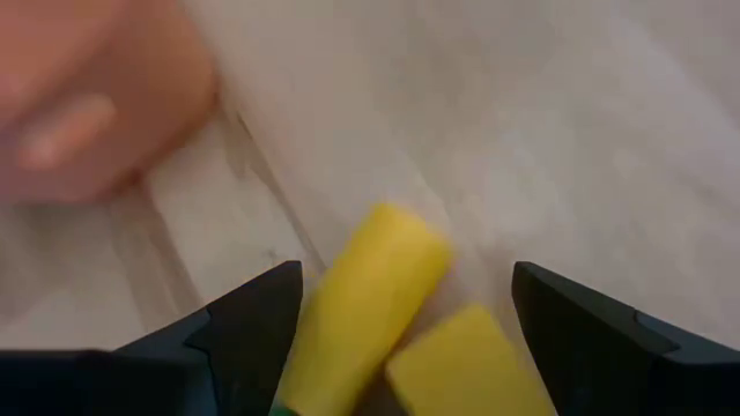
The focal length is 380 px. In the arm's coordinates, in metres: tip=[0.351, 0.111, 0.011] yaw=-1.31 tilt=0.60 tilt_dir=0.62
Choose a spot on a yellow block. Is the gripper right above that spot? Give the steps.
Yellow block: pixel (391, 264)
Spot straight below the gripper: (410, 272)
Offset right in the image ≈ -0.005 m
Offset up in the image ≈ 0.002 m
Image right, in the arm's axes = (cos(yaw), sin(yaw)) = (cos(-1.31), sin(-1.31)) = (0.258, -0.966)
Image up, in the arm's axes = (-sin(yaw), cos(yaw)) = (0.966, 0.258)
Move = offset right × image right + offset up × image up = -0.005 × (0.258, -0.966) + 0.002 × (0.966, 0.258) = (0.001, 0.005) m
Target = tip + move = (0.351, 0.111) + (0.001, 0.005) = (0.352, 0.116) m
Length of the move = √(0.001² + 0.005²) = 0.005 m
Lined up (within 0.02 m)? 0.005 < 0.02, so yes
